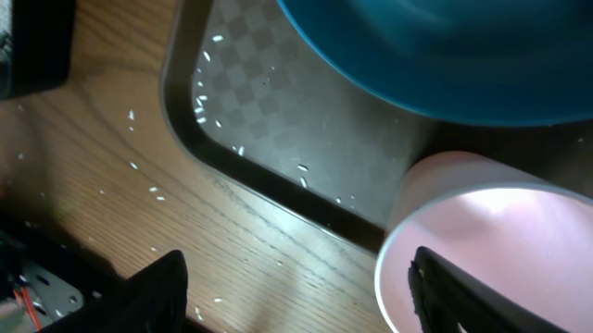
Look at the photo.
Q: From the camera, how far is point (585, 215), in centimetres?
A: Roughly 9.6 cm.
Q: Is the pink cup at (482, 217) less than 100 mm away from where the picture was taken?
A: No
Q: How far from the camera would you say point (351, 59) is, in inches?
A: Its depth is about 5.2 in.
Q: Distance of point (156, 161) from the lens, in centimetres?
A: Its depth is about 23.1 cm.
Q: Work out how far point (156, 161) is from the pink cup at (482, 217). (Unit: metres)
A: I get 0.224 m.
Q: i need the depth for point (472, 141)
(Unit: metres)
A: About 0.161 m.
